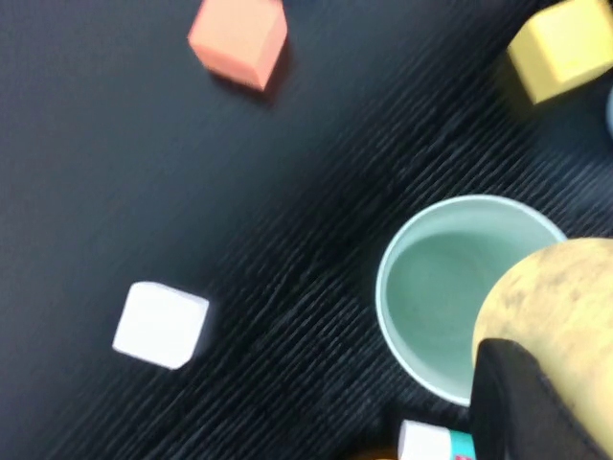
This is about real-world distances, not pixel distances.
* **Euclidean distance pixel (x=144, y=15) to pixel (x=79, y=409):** 9.0 inches
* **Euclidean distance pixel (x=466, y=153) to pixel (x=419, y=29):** 3.1 inches
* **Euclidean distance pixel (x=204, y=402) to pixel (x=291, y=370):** 1.9 inches
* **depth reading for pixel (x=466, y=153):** 12.7 inches
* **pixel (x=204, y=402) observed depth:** 12.3 inches
